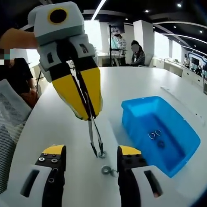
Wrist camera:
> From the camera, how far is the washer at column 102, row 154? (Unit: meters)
roughly 0.14 m
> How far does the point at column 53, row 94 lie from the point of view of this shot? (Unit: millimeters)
roughly 339 mm
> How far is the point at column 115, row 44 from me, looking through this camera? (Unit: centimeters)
roughly 159 cm
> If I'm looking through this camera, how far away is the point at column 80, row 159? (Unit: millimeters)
roughly 133 mm
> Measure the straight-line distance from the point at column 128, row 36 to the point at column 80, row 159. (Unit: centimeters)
roughly 453 cm
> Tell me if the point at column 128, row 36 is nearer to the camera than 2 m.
no
